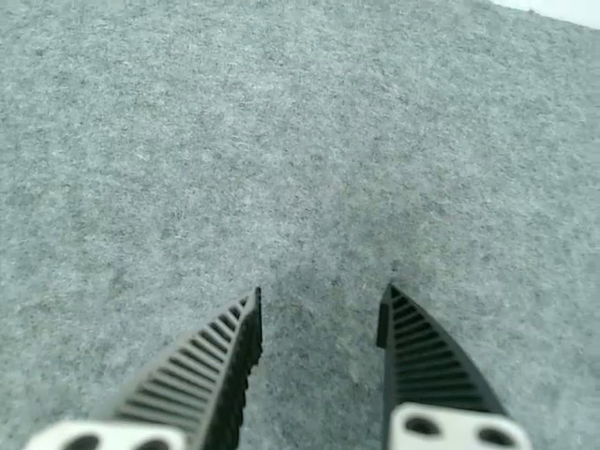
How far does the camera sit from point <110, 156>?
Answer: Its depth is about 18.3 cm.
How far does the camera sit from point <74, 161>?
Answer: Its depth is about 18.1 cm.
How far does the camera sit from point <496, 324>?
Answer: Its depth is about 17.8 cm.
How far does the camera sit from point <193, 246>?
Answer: Its depth is about 18.1 cm.
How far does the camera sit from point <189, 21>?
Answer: Its depth is about 21.4 cm.
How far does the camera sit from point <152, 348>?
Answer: Its depth is about 16.6 cm.
